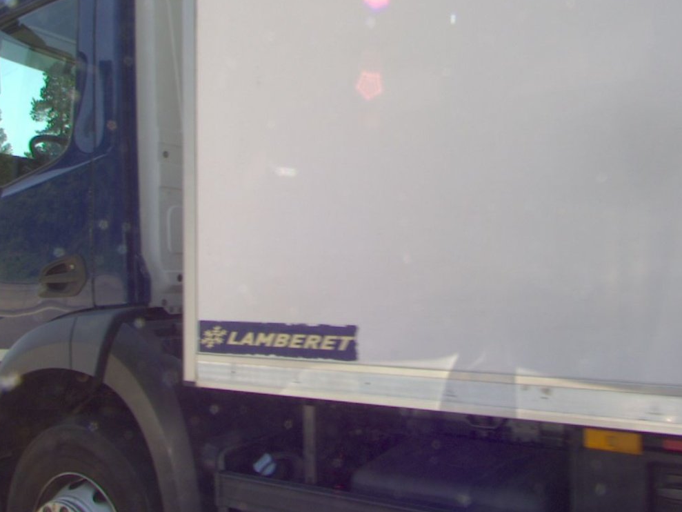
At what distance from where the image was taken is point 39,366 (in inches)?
100

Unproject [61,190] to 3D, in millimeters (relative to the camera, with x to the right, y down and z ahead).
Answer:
(-1108, -248, 2700)

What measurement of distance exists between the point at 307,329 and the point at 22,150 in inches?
72.9

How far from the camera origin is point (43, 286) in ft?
9.07

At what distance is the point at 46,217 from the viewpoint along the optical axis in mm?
2687

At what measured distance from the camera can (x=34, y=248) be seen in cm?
277

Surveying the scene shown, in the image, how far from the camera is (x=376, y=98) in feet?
5.95

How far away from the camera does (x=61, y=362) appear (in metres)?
2.47

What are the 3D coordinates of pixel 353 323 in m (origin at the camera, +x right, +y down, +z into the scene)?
(0.03, 0.17, 1.73)

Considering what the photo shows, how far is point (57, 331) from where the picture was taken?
107 inches

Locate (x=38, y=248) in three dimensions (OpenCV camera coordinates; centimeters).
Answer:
(-123, -3, 276)

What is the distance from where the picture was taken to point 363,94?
1.71m

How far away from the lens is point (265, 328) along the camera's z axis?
1.96 metres
